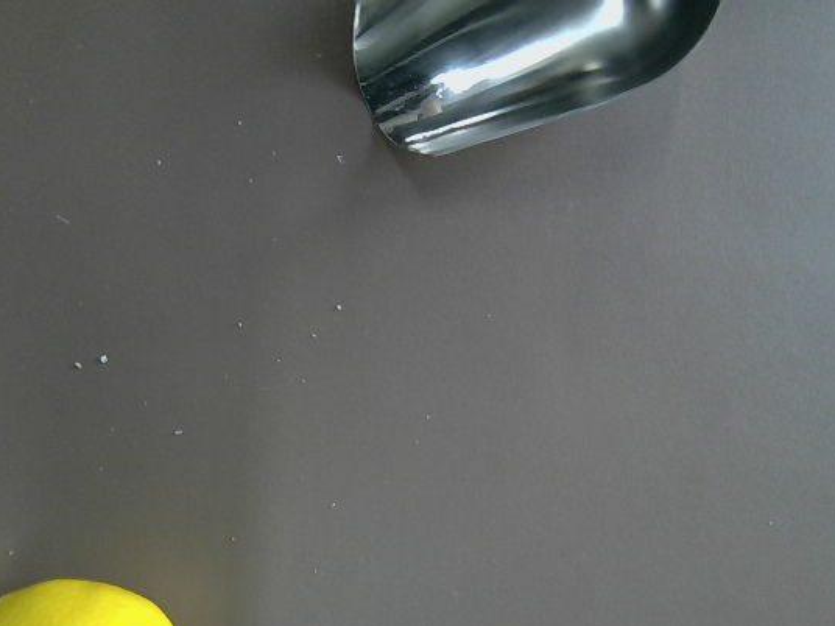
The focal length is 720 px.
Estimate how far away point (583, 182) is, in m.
0.32
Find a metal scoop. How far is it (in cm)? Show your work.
Position in the image: (457, 73)
Edge pixels: (359, 77), (653, 77)
Size in the image = 653 - 359 = 294 px
Physical size ≈ 11.8 cm
Distance = focal length × physical size / size in the image = 720 × 11.8 / 294 = 28.9 cm
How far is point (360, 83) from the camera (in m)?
0.30
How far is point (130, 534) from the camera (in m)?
0.32
